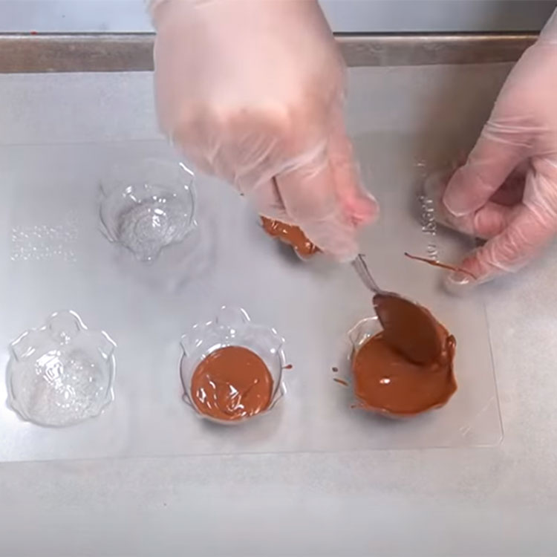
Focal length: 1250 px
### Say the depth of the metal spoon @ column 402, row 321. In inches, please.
27.6 in

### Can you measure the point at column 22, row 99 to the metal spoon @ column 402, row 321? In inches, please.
11.2 in

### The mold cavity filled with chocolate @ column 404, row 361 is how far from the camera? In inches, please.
27.9 in

